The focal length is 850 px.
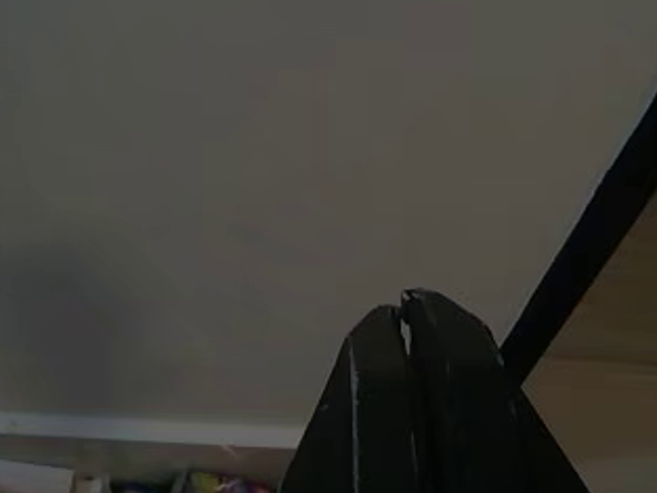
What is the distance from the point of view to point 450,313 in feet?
0.330

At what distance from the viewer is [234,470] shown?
51.8 cm

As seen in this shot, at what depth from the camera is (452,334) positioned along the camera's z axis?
9.5 cm

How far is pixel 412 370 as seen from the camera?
93 millimetres

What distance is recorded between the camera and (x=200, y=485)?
1.647 ft

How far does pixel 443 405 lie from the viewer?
8.4cm
